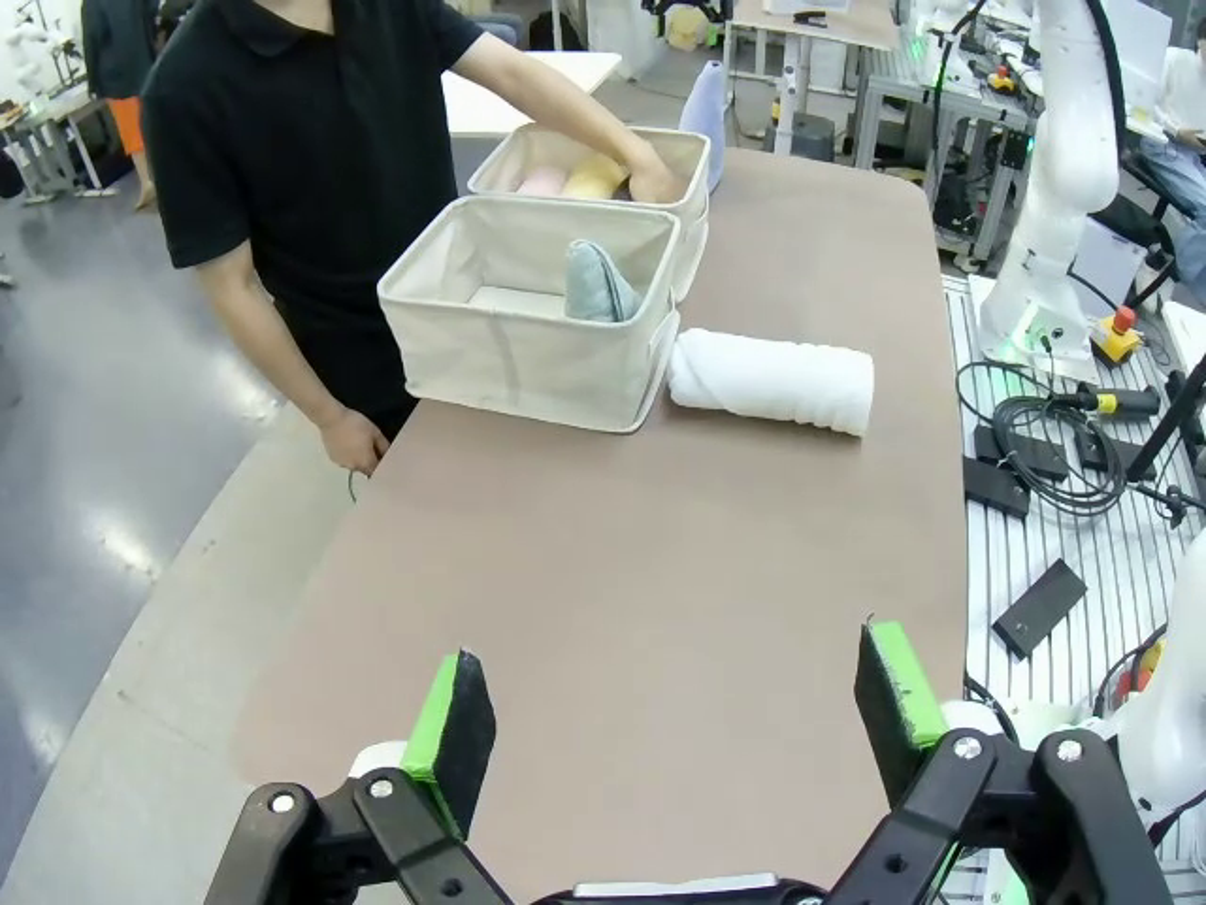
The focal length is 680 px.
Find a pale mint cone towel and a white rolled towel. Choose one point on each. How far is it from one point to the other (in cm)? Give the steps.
Pale mint cone towel: pixel (598, 285), depth: about 59.9 cm
White rolled towel: pixel (773, 378), depth: about 65.9 cm
Difference in the image plane: about 18.9 cm
Depth difference = 65.9 - 59.9 = 6.0 cm
Total distance = sqrt(difference in the image plane^2 + depth difference^2) = sqrt(18.9^2 + 6.0^2) = 19.8 cm
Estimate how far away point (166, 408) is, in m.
2.048
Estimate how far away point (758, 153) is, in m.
1.123
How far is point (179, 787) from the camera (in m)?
1.238
